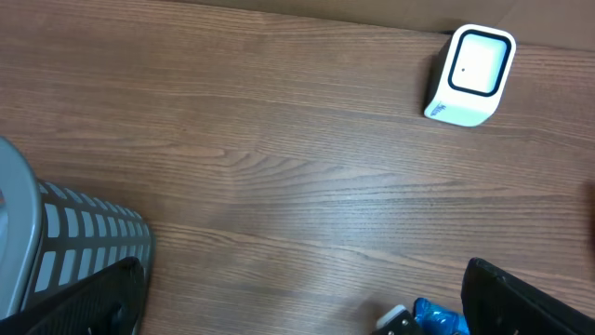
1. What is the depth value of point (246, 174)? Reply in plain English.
That's 46.7 cm.
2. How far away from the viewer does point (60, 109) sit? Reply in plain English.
48.7 cm from the camera.
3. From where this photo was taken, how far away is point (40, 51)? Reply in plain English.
About 50.7 cm from the camera.
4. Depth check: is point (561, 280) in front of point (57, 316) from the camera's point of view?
Nope
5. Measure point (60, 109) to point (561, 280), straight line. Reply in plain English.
The distance is about 81.7 cm.
